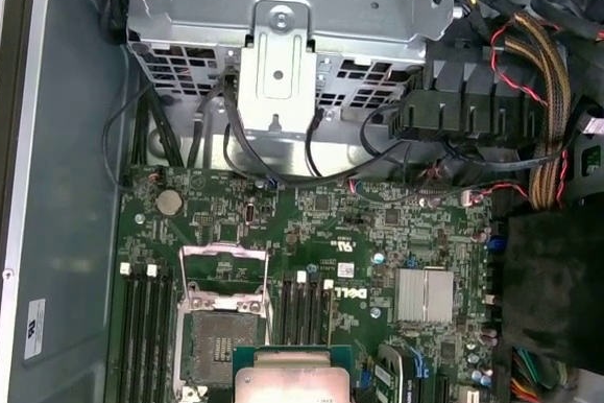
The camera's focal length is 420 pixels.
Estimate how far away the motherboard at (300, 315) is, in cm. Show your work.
True size: about 30.2 cm
Endpoints: (112, 303), (486, 327)
Apparent size = sqrt((486 - 112)^2 + (327 - 303)^2) = 375 px
Depth = focal length * true size / apparent size = 420 * 30.2 / 375 = 33.8 cm
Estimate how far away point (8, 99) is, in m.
0.184
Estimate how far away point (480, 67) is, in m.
0.264
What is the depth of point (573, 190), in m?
0.284
